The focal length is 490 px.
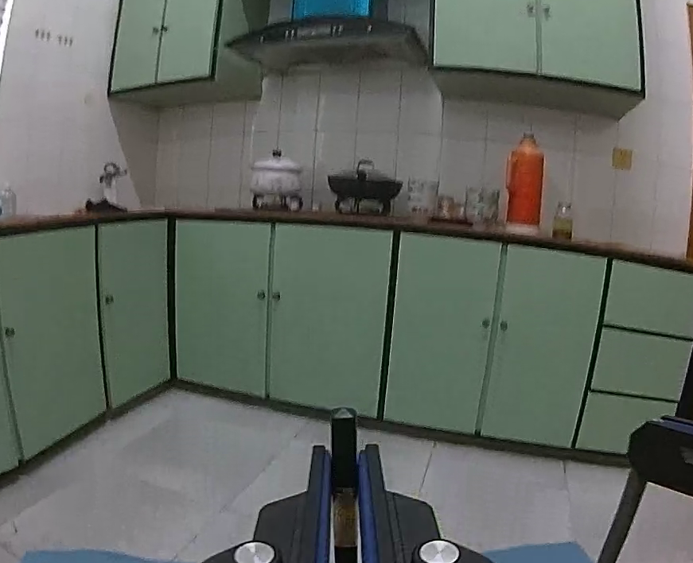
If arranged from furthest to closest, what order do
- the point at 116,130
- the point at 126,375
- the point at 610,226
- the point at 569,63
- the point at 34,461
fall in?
1. the point at 116,130
2. the point at 610,226
3. the point at 126,375
4. the point at 569,63
5. the point at 34,461

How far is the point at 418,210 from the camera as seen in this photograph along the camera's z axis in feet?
5.668

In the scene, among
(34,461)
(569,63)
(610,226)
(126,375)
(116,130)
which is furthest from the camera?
(116,130)

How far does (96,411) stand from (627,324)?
1886mm

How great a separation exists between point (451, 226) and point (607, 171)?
86.6cm

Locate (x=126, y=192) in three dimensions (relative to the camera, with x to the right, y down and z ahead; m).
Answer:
(-1.115, -0.477, 2.284)

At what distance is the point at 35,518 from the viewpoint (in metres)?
1.022

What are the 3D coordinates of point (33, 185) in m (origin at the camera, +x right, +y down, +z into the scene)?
(-1.322, -0.442, 1.739)

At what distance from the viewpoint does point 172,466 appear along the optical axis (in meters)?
1.420

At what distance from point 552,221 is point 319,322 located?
962mm

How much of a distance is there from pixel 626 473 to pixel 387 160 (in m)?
1.639

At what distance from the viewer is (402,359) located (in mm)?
1708

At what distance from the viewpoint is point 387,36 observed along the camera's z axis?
1647mm

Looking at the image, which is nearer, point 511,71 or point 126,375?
point 511,71

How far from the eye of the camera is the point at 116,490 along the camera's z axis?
48.67 inches

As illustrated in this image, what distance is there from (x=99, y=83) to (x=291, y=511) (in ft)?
8.124

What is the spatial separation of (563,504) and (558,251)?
2.661 ft

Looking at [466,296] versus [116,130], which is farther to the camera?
[116,130]

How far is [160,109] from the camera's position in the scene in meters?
2.446

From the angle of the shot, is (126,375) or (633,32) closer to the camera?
(633,32)

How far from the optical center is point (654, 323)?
140.9 cm

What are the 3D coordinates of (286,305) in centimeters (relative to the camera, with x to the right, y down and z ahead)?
(-22.3, 9.0, 181.7)

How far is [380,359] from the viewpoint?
173.2cm
